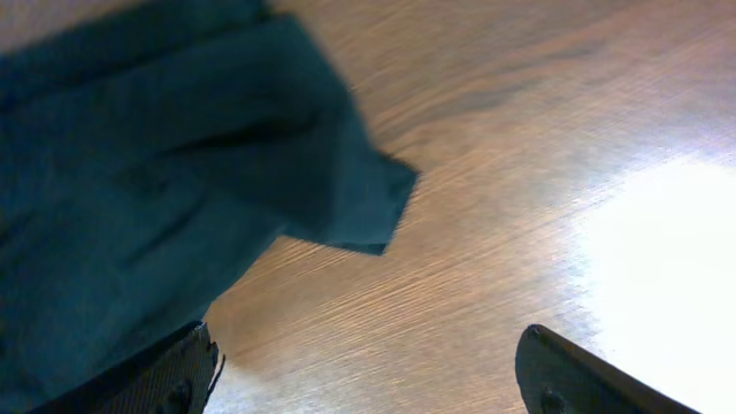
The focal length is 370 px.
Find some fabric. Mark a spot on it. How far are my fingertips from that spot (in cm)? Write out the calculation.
Where the fingertips would meet: pixel (363, 343), depth ~ 9.5 cm
Fabric: pixel (188, 151), depth ~ 24.4 cm
Forward = object depth - fingertip depth = 24.4 - 9.5 = 14.9 cm
Right of the fingertips ~ -11.6 cm
Down from the fingertips ~ -7.1 cm
Total distance = sqrt(forward**2 + right**2 + down**2) = sqrt(14.9**2 + (-11.6)**2 + (-7.1)**2) = 20.2 cm
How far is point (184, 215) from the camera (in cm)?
25.4
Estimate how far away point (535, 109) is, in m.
0.201
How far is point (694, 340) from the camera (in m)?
0.209
